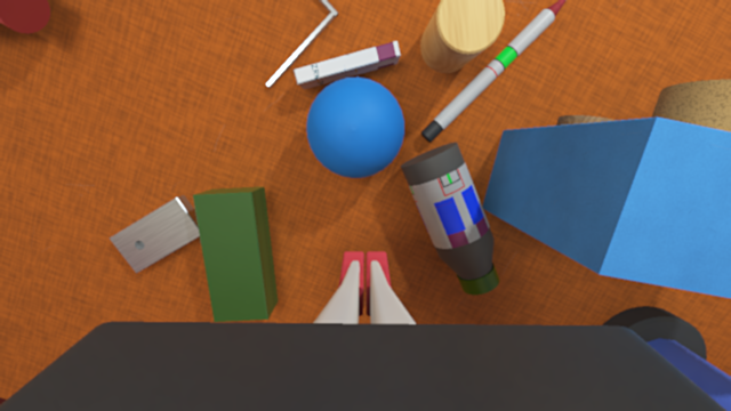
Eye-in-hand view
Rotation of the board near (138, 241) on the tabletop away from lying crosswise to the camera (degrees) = 30
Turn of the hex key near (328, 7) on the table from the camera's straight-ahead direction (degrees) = 46
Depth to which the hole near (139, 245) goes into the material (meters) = 0.005
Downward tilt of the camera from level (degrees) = 78
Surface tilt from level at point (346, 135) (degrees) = 11
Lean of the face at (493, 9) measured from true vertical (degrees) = 90
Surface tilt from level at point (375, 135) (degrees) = 24
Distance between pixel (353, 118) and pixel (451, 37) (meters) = 0.075
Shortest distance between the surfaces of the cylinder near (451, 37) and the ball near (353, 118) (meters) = 0.040
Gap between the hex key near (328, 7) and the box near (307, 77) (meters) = 0.010
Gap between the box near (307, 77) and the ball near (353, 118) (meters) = 0.009
